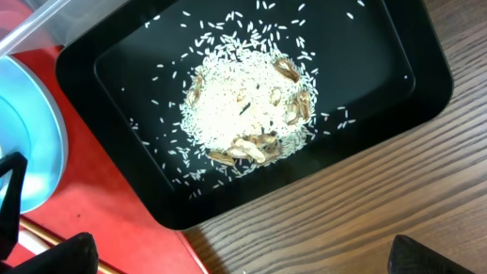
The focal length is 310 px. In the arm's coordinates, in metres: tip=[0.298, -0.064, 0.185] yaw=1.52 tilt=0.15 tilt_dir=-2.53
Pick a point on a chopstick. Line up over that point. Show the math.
Chopstick: pixel (106, 269)
Spot straight below the gripper: (262, 111)
Gap right in the image ≈ -0.180 m
Gap up in the image ≈ -0.198 m
Image right, in the arm's axes = (cos(yaw), sin(yaw)) = (cos(1.52), sin(1.52)) = (0.051, 0.999)
Image up, in the arm's axes = (-sin(yaw), cos(yaw)) = (-0.999, 0.051)
Move = gap right · image right + gap up · image up = -0.180 · (0.051, 0.999) + (-0.198) · (-0.999, 0.051) = (0.189, -0.190) m
New position = tip + move = (0.298, -0.064) + (0.189, -0.190) = (0.487, -0.254) m
Distance to move = √(0.189² + (-0.190)²) = 0.268 m
Lined up before the move (within 0.02 m)? 0.268 ≥ 0.02, so no
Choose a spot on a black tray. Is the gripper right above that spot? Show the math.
Black tray: pixel (384, 77)
Spot straight below the gripper: (262, 111)
Gap right in the image ≈ 0.102 m
Gap up in the image ≈ 0.031 m
Image right, in the arm's axes = (cos(yaw), sin(yaw)) = (cos(1.52), sin(1.52)) = (0.051, 0.999)
Image up, in the arm's axes = (-sin(yaw), cos(yaw)) = (-0.999, 0.051)
Move = gap right · image right + gap up · image up = 0.102 · (0.051, 0.999) + 0.031 · (-0.999, 0.051) = (-0.026, 0.103) m
New position = tip + move = (0.298, -0.064) + (-0.026, 0.103) = (0.272, 0.039) m
Distance to move = √((-0.026)² + 0.103²) = 0.106 m
Lined up (within 0.02 m)? 0.106 ≥ 0.02, so no
